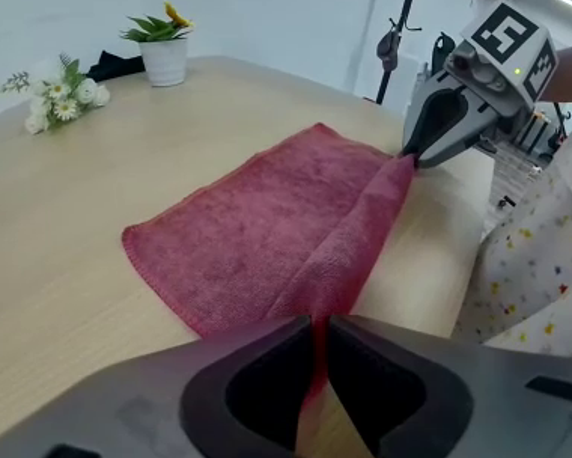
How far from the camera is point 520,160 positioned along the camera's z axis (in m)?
2.367

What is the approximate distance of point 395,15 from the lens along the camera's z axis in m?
1.193

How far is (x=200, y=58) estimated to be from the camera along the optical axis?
0.684m

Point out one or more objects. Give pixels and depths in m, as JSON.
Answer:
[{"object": "towel", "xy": [267, 237], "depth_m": 0.165}, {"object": "small potted plant", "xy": [160, 47], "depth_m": 0.346}]

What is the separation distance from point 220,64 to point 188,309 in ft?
2.509

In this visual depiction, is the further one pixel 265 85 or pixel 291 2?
pixel 291 2

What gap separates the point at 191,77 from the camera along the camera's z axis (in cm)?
47.9

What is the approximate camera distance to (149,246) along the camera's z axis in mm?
153

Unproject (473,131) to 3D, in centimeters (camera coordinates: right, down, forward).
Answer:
(18.7, -9.6, 17.0)

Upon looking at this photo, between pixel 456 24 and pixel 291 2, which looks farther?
pixel 456 24

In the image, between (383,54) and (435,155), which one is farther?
(383,54)

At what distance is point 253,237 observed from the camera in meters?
0.165

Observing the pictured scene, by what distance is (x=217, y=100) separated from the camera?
0.365 metres

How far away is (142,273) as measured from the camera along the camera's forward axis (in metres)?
0.139

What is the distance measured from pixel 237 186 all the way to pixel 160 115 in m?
0.232

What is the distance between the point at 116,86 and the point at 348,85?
59.18 inches

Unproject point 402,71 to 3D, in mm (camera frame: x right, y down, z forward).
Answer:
(942, -1300, 1462)

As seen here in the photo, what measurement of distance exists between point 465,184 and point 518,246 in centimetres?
14.9
